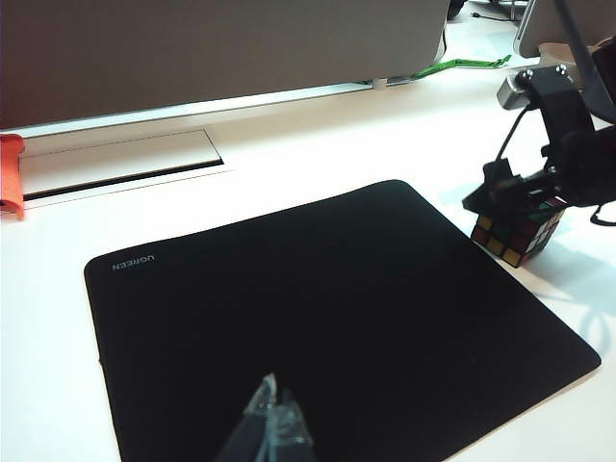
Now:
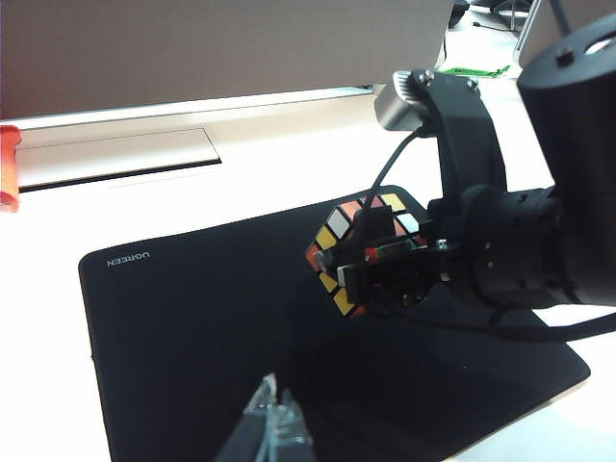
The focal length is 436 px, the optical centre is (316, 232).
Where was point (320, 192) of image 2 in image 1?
[323, 189]
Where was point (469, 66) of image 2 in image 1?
[469, 58]
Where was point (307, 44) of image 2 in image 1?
[305, 42]
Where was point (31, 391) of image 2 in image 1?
[40, 397]
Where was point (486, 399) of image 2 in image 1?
[494, 393]
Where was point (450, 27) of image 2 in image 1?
[449, 19]
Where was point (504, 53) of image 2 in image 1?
[505, 43]
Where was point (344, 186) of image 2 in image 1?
[346, 183]
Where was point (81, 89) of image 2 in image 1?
[81, 95]
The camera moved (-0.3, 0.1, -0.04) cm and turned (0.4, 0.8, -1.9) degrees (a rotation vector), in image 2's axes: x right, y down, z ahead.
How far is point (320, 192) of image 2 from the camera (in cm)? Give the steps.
In image 1: (323, 189)
Lens distortion: small
Without the rotation = (323, 189) rotated by (-0.4, -0.8, 1.9) degrees = (318, 192)
Parallax in x = 318 - 320 = -2 px, too small to triangulate
Depth by eye: about 51.7 cm
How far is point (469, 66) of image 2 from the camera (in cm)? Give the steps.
In image 1: (469, 58)
Lens distortion: small
Without the rotation = (469, 58) rotated by (-0.4, -0.8, 1.9) degrees = (467, 67)
Parallax in x = 467 - 469 = -2 px, too small to triangulate
Depth by eye: about 89.9 cm
